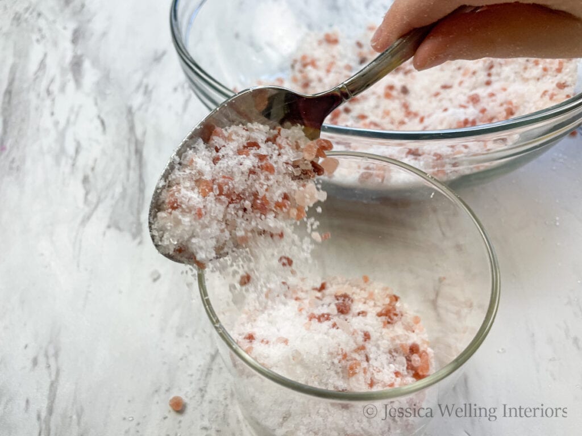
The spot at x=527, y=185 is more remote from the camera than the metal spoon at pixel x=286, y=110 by seven centimetres.
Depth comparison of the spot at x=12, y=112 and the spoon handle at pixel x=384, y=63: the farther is the spot at x=12, y=112.
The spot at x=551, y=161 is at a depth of thirty-three centimetres.
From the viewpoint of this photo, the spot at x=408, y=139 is twenty-seven centimetres away.
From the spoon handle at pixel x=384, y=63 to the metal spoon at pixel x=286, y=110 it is three centimetres.
